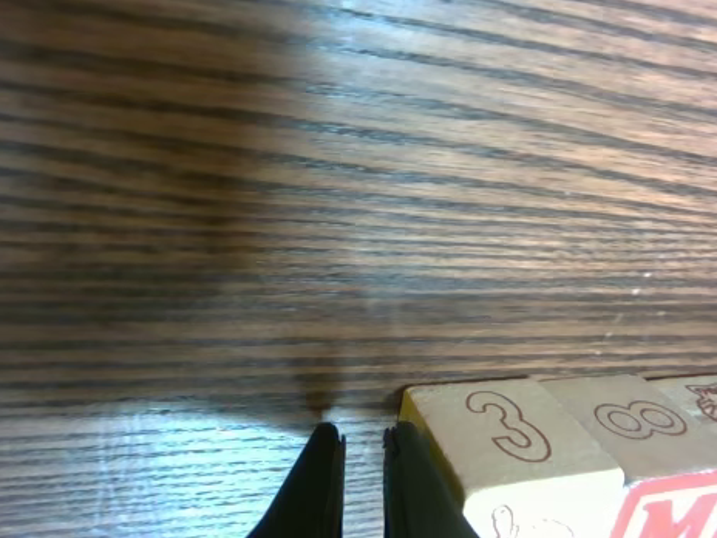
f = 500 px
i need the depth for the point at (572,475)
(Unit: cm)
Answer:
8.2 cm.
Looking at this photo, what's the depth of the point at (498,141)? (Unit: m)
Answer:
Its depth is about 0.087 m.
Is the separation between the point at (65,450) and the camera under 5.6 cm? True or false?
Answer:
False
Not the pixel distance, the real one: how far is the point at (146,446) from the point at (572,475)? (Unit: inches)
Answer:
3.0 in
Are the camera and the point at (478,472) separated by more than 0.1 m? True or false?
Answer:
False
